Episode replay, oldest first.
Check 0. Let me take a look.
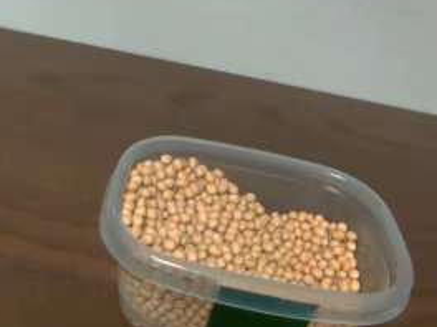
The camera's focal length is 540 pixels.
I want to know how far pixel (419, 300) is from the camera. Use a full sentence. Pixel (419, 300) has a depth from the camera of 37.2 centimetres.
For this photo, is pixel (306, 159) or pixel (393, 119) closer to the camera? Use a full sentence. Between pixel (306, 159) and pixel (393, 119), the one more in the foreground is pixel (306, 159).
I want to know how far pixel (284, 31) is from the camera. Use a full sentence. As far as I can tell, pixel (284, 31) is 60.8 centimetres from the camera.
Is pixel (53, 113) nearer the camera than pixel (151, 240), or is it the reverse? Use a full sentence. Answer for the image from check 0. Checking pixel (53, 113) against pixel (151, 240), the one with less depth is pixel (151, 240).
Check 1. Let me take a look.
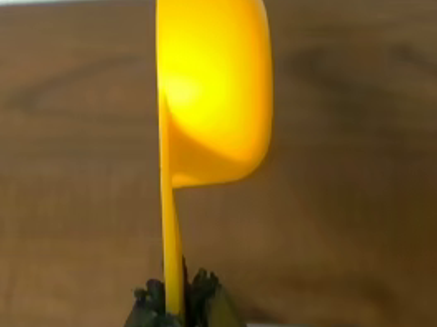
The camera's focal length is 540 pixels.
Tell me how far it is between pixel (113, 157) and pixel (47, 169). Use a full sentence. Between pixel (113, 157) and pixel (47, 169), the distance is 5.1 centimetres.
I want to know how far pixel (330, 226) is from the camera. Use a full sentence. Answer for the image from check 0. The camera sees pixel (330, 226) at a depth of 33.0 centimetres.
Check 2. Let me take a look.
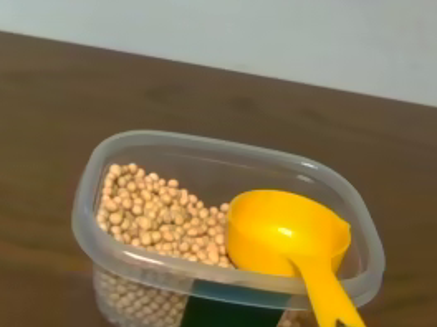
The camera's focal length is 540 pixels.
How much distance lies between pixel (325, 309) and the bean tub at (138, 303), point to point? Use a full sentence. The 3D distance between pixel (325, 309) and the bean tub at (138, 303) comes to 9.1 centimetres.
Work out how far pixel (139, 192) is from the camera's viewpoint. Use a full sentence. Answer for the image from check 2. Pixel (139, 192) has a depth from the camera of 30.7 centimetres.
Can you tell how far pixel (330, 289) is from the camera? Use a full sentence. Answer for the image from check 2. Pixel (330, 289) has a depth from the camera of 24.3 centimetres.
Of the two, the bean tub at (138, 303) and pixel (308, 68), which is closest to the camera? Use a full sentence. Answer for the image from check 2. For the bean tub at (138, 303) versus pixel (308, 68), closer to the camera is the bean tub at (138, 303).
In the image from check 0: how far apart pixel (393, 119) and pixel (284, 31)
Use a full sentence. The estimated distance from pixel (284, 31) to pixel (393, 119) is 15.6 centimetres.
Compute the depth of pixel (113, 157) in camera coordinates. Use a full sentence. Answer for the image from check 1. The camera sees pixel (113, 157) at a depth of 39.8 centimetres.
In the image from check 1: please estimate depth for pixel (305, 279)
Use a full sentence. Pixel (305, 279) has a depth from the camera of 35.5 centimetres.
